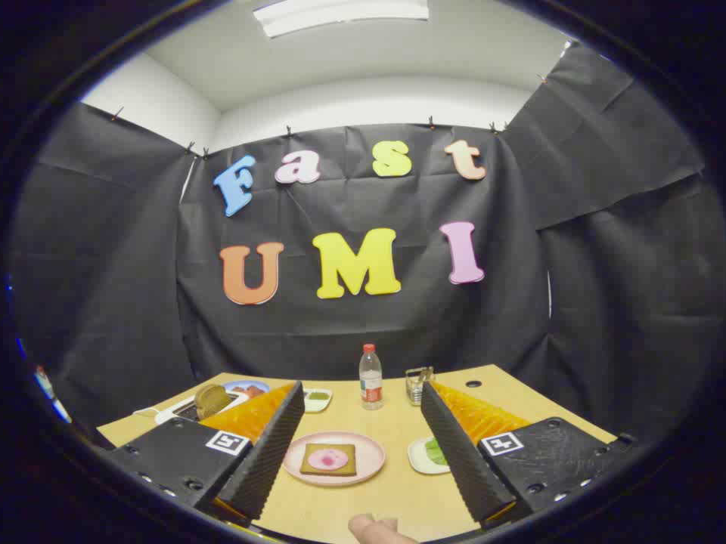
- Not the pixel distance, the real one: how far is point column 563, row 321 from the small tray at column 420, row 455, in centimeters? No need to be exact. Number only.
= 91
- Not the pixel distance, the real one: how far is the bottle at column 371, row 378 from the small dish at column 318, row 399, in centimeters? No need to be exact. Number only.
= 21
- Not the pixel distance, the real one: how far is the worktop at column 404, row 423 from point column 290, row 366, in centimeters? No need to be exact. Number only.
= 62
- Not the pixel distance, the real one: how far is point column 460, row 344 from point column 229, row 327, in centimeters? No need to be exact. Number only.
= 105
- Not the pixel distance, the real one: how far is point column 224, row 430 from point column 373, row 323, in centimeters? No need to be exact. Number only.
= 96
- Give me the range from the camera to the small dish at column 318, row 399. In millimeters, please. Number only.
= 647
